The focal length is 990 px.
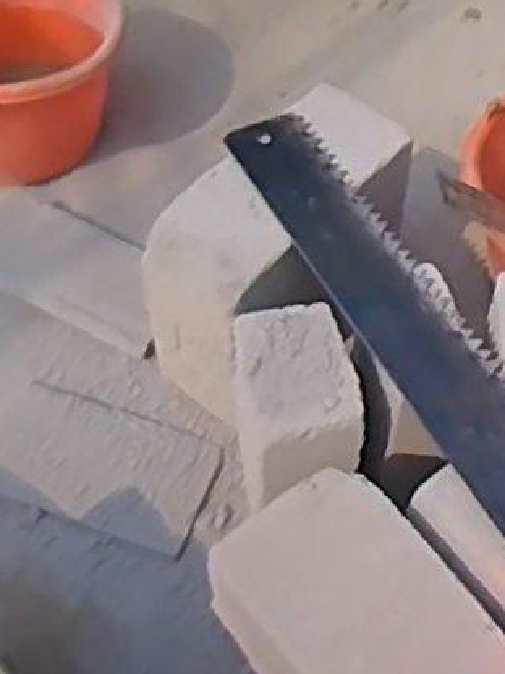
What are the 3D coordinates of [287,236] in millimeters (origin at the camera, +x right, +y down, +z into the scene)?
(26, -74, 720)

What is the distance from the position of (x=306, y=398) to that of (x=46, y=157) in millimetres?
479

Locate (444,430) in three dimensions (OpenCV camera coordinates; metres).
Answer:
(0.121, 0.059, 0.618)

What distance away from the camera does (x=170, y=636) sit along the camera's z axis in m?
0.759

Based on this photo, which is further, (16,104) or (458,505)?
(16,104)

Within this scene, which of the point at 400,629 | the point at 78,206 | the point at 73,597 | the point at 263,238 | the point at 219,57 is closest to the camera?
the point at 400,629

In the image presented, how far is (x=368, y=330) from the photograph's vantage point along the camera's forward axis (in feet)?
2.182

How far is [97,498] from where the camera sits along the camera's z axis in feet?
2.677

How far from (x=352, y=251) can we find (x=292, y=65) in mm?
476

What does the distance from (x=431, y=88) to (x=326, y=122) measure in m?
0.374

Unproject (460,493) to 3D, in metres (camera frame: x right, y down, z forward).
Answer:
(0.127, 0.096, 0.602)

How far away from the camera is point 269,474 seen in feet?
2.149

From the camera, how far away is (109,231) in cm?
95.7

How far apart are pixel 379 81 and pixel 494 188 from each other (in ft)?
0.876

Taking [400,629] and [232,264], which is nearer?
[400,629]

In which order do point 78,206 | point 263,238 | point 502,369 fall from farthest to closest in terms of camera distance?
point 78,206 > point 263,238 > point 502,369

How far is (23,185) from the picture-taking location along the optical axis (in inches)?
39.47

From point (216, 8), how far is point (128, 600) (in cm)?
71.2

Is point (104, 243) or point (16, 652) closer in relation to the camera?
point (16, 652)

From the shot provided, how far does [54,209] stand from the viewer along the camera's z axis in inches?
37.91

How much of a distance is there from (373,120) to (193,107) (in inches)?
13.84

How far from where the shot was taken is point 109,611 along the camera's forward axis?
2.560 ft

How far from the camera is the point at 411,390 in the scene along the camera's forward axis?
637 mm
